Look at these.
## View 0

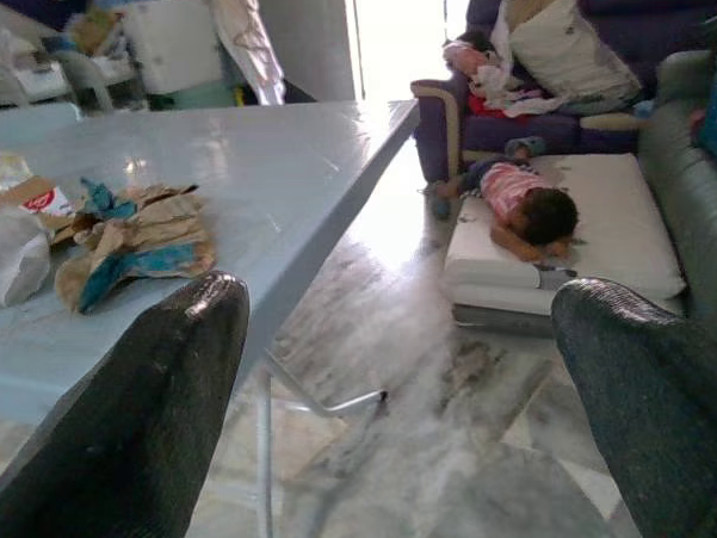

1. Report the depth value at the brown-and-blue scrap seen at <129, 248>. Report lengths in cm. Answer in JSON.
{"answer_cm": 36.6}
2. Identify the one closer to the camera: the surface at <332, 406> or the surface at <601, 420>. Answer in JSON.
{"answer": "surface at <601, 420>"}
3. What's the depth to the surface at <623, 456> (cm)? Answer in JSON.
{"answer_cm": 7.8}
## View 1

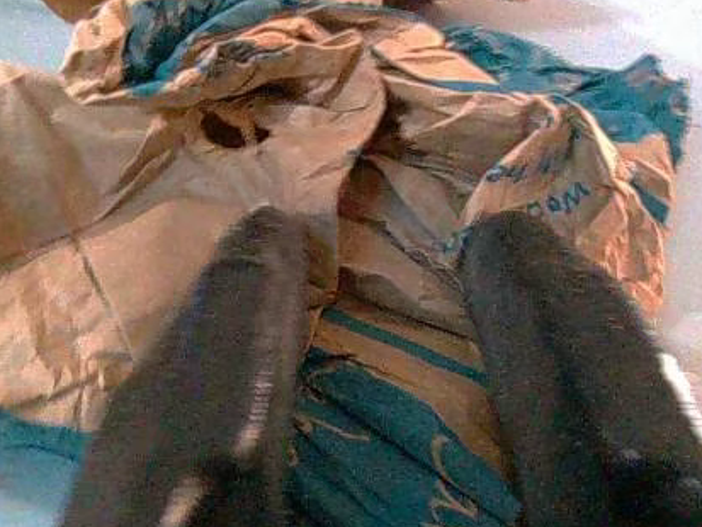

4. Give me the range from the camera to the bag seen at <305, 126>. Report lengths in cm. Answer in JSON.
{"answer_cm": 11.6}
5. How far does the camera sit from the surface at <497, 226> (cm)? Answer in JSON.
{"answer_cm": 9.8}
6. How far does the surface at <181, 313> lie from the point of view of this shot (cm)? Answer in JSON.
{"answer_cm": 7.9}
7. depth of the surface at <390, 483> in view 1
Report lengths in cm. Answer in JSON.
{"answer_cm": 8.5}
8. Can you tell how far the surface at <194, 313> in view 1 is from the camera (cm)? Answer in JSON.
{"answer_cm": 7.7}
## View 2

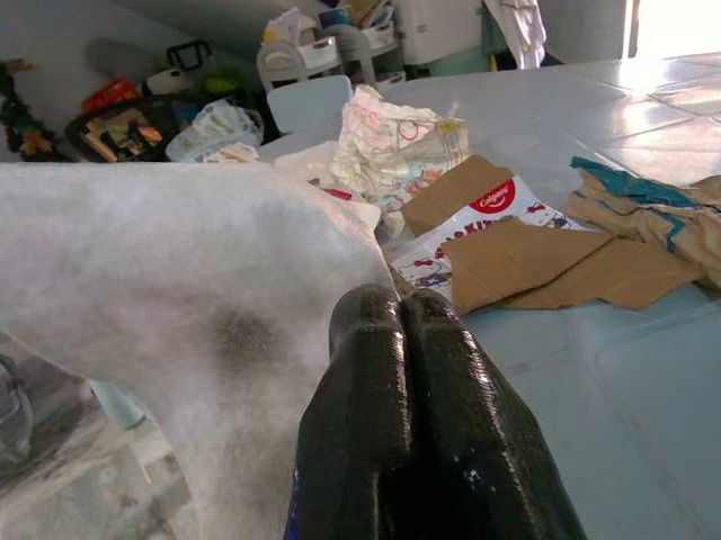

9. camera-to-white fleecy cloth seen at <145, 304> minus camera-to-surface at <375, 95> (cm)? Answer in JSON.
{"answer_cm": -24.8}
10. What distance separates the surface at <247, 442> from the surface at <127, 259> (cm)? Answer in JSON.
{"answer_cm": 5.0}
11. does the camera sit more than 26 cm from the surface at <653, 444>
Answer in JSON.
{"answer": false}
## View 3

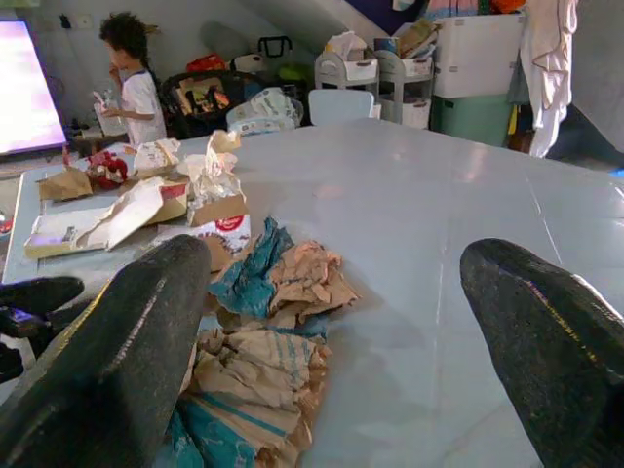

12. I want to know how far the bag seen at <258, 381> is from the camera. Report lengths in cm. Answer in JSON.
{"answer_cm": 22.1}
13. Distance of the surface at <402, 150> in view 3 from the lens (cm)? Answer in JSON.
{"answer_cm": 79.0}
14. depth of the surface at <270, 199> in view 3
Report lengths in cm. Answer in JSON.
{"answer_cm": 54.4}
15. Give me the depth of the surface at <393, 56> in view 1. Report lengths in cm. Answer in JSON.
{"answer_cm": 12.8}
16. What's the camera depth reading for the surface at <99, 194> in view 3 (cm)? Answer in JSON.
{"answer_cm": 57.8}
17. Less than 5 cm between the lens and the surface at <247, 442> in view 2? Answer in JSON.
{"answer": false}
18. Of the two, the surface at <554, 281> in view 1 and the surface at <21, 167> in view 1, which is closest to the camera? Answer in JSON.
{"answer": "surface at <554, 281> in view 1"}
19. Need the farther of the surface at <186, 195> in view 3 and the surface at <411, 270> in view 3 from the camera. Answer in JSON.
{"answer": "surface at <186, 195> in view 3"}
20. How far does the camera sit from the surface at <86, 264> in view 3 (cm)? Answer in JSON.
{"answer_cm": 40.3}
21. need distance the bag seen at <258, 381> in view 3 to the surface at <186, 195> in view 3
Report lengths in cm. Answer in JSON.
{"answer_cm": 33.4}
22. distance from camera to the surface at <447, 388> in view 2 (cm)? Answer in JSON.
{"answer_cm": 6.3}
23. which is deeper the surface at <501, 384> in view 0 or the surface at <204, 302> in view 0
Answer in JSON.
{"answer": "surface at <501, 384> in view 0"}
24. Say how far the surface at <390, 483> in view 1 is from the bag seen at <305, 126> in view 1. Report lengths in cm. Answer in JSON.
{"answer_cm": 5.9}
